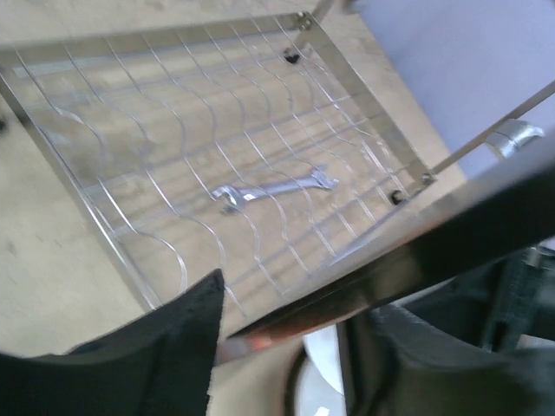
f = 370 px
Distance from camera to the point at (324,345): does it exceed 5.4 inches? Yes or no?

Yes

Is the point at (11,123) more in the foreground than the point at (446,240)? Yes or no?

No

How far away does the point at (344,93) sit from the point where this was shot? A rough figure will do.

23 inches

